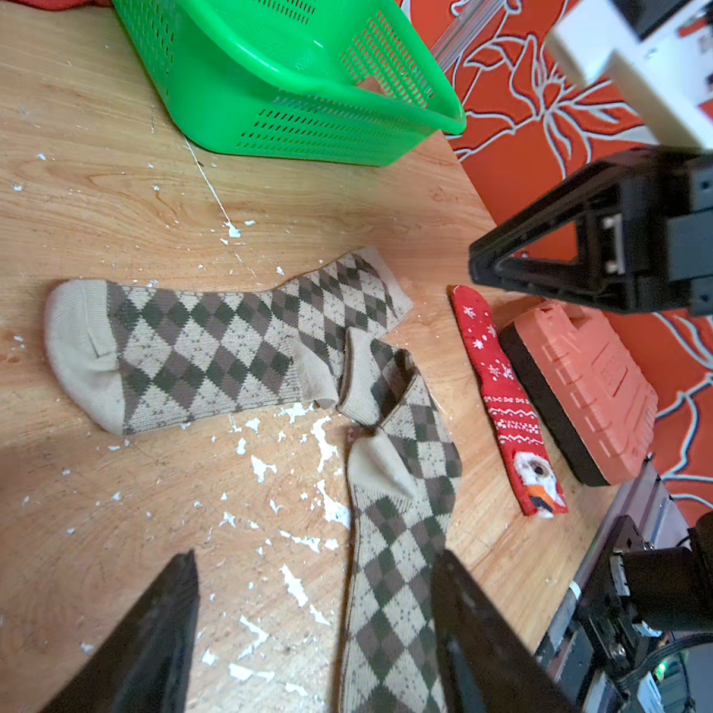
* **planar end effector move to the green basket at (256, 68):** Left 1.2 inches, up 4.6 inches.
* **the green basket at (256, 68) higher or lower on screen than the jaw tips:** Higher.
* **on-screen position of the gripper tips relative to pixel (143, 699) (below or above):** Above.
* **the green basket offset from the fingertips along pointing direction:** 8.3 inches.
